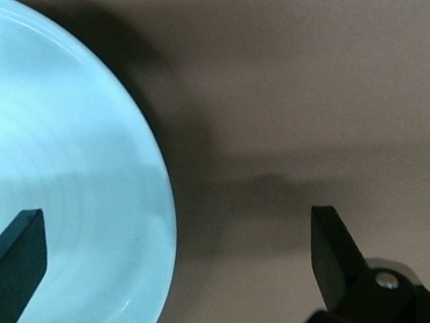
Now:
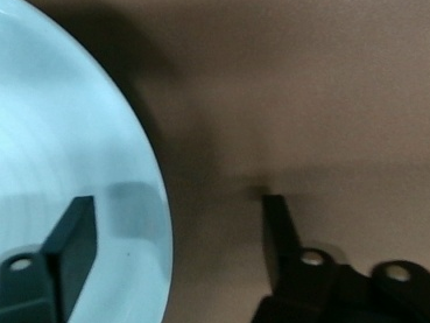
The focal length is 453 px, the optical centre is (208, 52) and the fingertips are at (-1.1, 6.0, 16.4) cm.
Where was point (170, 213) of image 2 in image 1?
[173, 193]
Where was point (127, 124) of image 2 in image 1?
[129, 114]
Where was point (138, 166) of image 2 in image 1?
[140, 151]
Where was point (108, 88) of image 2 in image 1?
[111, 82]
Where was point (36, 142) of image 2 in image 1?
[49, 132]
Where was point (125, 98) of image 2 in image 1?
[127, 91]
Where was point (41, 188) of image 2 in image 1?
[55, 171]
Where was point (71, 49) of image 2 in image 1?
[81, 52]
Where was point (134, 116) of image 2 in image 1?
[136, 106]
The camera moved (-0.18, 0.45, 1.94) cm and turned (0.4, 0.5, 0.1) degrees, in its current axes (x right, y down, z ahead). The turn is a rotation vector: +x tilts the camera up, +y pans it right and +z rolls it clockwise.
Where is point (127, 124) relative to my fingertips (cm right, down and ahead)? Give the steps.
Match in image 1: (129, 114)
Lens distortion: small
Without the rotation = (129, 114) rotated by (-0.4, -0.5, -0.1) degrees = (125, 117)
Shift in y = 117 − 124 = -7 px, too small to triangulate
Depth ≈ 15.1 cm
Right of the camera = (x − centre x) × depth ÷ focal length = (127 − 208) × 15.1 ÷ 453 = -2.7 cm
Down from the camera = (y − centre y) × depth ÷ focal length = (124 − 52) × 15.1 ÷ 453 = 2.4 cm
Offset = (right, down, depth) − fingertips = (-2.7, 2.4, 15.1) − (-1.1, 6.0, 16.4) = (-1.6, -3.6, -1.3) cm
Would closing now pinch that exact spot? no
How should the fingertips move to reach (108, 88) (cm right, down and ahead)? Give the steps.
Match in image 1: (111, 82)
Lens distortion: small
Without the rotation = (111, 82) rotated by (-0.4, -0.5, -0.1) degrees = (107, 85)
Shift in y = 85 − 88 = -3 px, too small to triangulate
Depth ≈ 14.8 cm
Right of the camera = (x − centre x) × depth ÷ focal length = (108 − 208) × 14.8 ÷ 453 = -3.3 cm
Down from the camera = (y − centre y) × depth ÷ focal length = (88 − 52) × 14.8 ÷ 453 = 1.2 cm
Offset = (right, down, depth) − fingertips = (-3.3, 1.2, 14.8) − (-1.1, 6.0, 16.4) = (-2.2, -4.8, -1.6) cm
Would closing now pinch that exact spot? no
